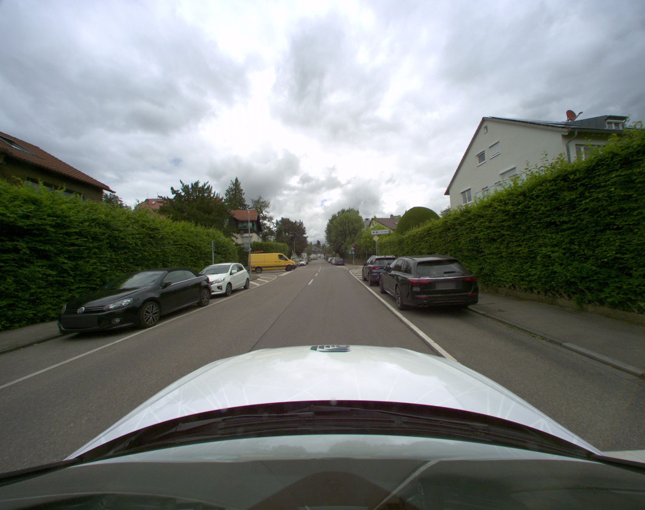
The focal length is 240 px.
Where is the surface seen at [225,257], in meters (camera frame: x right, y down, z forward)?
(-7.98, 0.34, 18.97)

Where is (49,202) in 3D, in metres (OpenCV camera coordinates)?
(-8.57, -1.56, 7.44)

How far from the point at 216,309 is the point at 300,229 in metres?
55.2

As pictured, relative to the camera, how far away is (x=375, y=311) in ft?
21.9

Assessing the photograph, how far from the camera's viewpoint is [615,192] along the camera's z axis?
172 inches

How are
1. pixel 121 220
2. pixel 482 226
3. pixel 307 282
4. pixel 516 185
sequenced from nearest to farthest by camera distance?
pixel 516 185 < pixel 482 226 < pixel 121 220 < pixel 307 282

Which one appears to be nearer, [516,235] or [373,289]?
[516,235]

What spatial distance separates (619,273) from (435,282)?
127 inches

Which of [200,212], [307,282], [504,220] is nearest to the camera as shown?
[504,220]

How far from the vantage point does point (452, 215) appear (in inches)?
394

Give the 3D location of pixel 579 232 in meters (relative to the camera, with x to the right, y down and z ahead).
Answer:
(5.33, -0.44, 5.09)

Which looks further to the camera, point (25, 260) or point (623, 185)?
point (25, 260)

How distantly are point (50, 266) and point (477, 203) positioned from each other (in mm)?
13901

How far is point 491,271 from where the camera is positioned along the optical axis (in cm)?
824

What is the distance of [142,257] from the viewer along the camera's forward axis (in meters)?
10.5

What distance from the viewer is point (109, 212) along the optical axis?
9.93 m

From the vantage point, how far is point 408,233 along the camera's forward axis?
51.7ft

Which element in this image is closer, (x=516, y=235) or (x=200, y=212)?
(x=516, y=235)

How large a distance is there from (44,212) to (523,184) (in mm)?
13606

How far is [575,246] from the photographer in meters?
5.25

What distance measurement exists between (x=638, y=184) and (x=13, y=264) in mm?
13774

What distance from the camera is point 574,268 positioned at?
17.5 feet

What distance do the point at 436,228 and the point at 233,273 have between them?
32.4 feet
